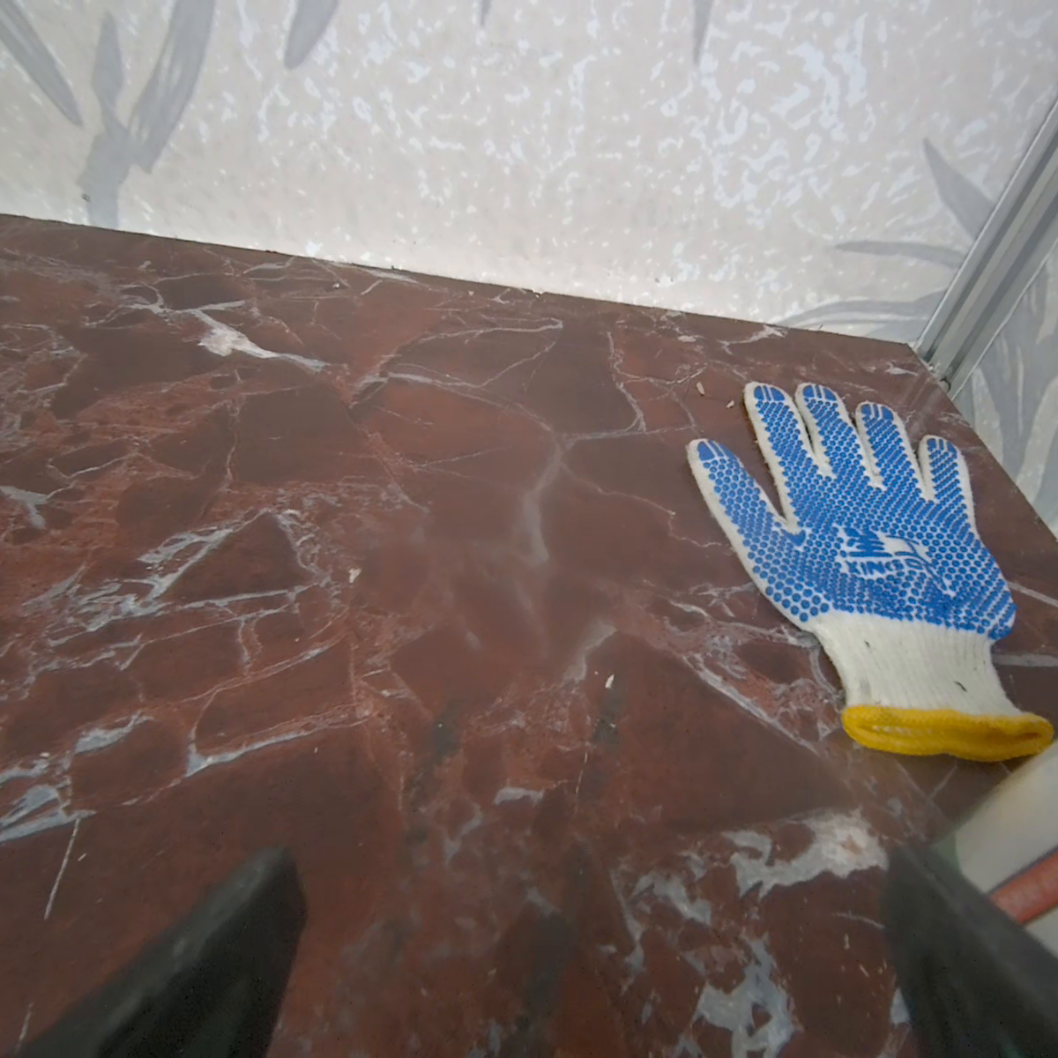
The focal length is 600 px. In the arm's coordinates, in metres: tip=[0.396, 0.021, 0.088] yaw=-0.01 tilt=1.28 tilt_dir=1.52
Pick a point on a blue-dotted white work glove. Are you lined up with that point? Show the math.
Blue-dotted white work glove: at (874, 567)
Where the gripper would land if lowered vertically: (532, 995)
Offset right in the picture ≈ 0.143 m
Offset up in the picture ≈ 0.148 m
Picture right, in the arm's axes = (cos(yaw), sin(yaw)) = (cos(-0.01), sin(-0.01)) = (1.000, -0.010)
Picture up, in the arm's axes = (-sin(yaw), cos(yaw)) = (0.010, 1.000)
Move = offset right × picture right + offset up × picture up = 0.143 × (1.000, -0.010) + 0.148 × (0.010, 1.000) = (0.144, 0.147) m
New position = tip + move = (0.396, 0.021) + (0.144, 0.147) = (0.540, 0.168) m
Length of the move = √(0.144² + 0.147²) = 0.206 m
Lined up (within 0.02 m)? 0.206 ≥ 0.02, so no
